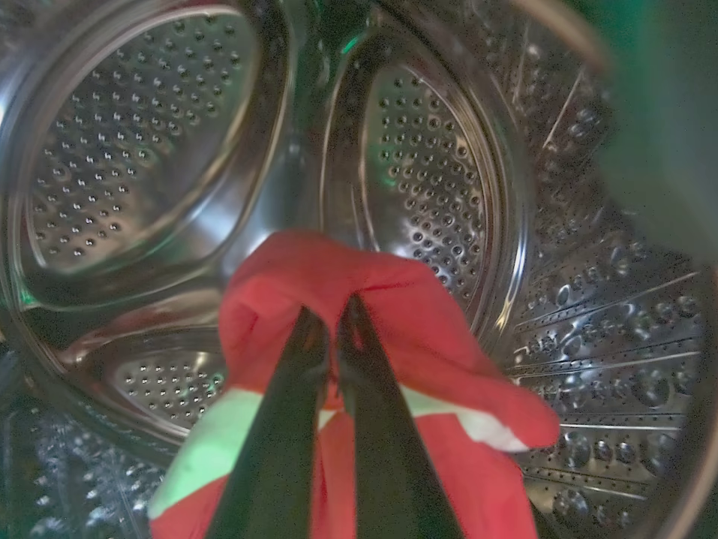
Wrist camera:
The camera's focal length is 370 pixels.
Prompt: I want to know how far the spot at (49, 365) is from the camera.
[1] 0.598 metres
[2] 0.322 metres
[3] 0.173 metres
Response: [2]

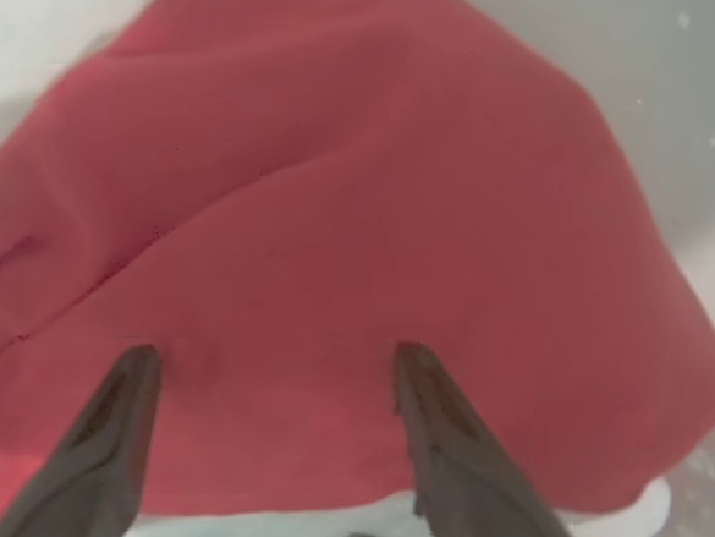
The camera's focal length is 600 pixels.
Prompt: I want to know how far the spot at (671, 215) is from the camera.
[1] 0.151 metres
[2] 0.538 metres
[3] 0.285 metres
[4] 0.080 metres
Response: [1]

